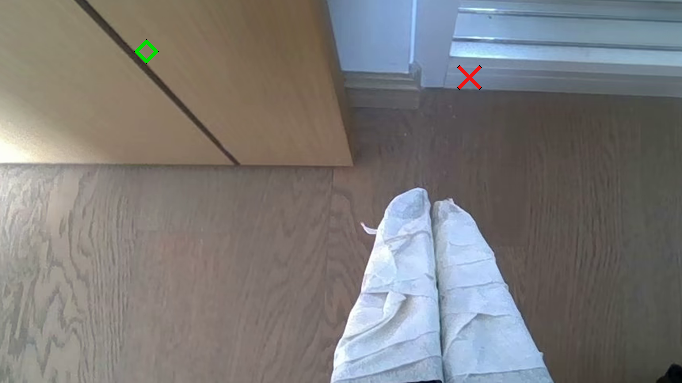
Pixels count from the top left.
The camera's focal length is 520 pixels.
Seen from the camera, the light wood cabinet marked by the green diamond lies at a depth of 45.4 cm.
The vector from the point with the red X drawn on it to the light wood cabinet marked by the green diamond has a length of 46.2 cm.
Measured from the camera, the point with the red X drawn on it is 75.4 cm away.
